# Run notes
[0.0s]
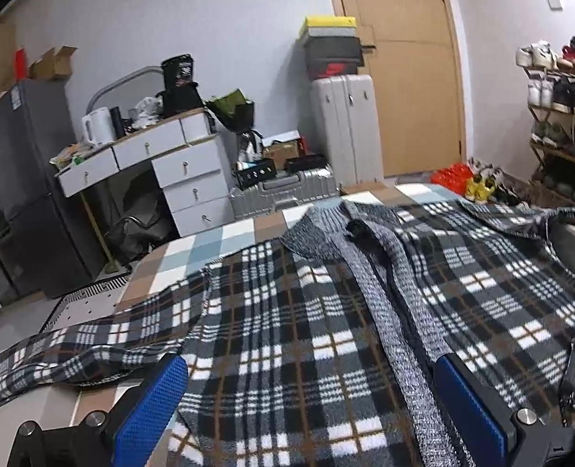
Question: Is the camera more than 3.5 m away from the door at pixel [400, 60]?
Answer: nope

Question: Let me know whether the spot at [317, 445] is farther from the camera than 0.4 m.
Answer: nope

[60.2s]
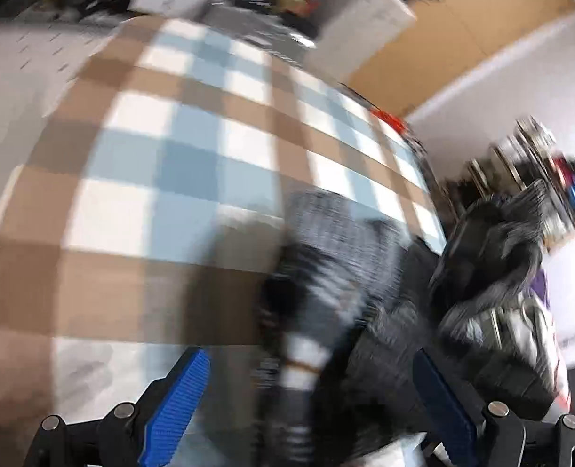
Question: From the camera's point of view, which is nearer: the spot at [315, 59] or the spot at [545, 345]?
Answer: The spot at [545, 345] is nearer.

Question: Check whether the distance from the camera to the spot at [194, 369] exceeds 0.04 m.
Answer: yep

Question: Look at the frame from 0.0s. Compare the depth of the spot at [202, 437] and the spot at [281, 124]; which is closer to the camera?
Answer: That's the spot at [202, 437].

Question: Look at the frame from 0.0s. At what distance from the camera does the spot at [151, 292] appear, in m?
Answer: Maybe 0.41 m.

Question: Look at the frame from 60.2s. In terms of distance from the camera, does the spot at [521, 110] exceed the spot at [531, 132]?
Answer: yep

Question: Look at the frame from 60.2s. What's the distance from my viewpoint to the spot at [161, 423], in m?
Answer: Roughly 0.06 m from the viewpoint.

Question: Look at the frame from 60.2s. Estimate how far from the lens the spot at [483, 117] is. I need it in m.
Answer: Approximately 1.61 m.

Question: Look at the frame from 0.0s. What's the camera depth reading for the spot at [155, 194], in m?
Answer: About 1.53 m from the camera.

